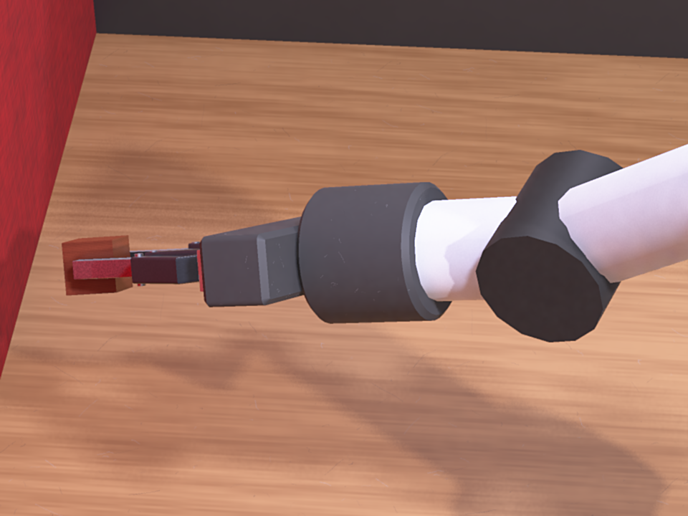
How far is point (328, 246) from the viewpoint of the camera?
1.22 meters

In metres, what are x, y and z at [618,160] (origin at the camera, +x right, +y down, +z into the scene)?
(0.184, -0.066, 1.633)

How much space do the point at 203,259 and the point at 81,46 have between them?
1.683ft

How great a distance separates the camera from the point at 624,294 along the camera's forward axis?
153.3cm

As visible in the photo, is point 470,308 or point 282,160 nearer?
point 470,308

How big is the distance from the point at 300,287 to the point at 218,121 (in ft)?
1.49

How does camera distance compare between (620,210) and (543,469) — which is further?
(543,469)

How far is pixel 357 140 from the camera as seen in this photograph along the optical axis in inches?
65.07

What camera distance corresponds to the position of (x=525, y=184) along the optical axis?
121.4 centimetres

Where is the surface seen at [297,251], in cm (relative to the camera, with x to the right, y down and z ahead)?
(-2.3, -0.3, 123.0)

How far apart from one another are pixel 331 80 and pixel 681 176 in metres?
0.63

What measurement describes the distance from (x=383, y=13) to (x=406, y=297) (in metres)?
0.54

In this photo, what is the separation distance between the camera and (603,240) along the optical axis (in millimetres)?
1147

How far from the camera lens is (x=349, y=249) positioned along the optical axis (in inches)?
47.87

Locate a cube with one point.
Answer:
(92, 252)

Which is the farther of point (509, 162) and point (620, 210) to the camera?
point (509, 162)

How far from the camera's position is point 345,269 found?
121.8 cm

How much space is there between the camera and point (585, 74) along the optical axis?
1.71 m
